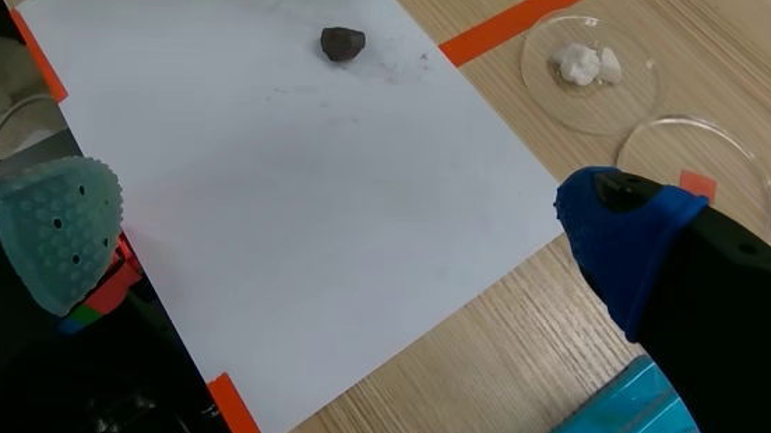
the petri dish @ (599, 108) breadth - 3.7 inches
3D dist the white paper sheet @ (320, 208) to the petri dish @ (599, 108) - 7.3 inches
